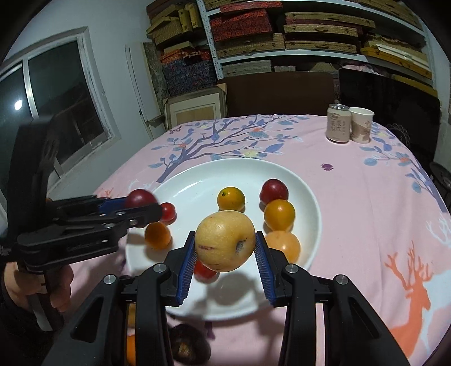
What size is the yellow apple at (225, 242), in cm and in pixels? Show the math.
Physical span ≈ 4.0 cm
Endpoints: (223, 210), (227, 272)
Span in the image = √((227 - 223)² + (272 - 210)²) = 62 px
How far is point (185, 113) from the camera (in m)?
1.402
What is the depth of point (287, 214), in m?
0.185
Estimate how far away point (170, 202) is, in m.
0.282
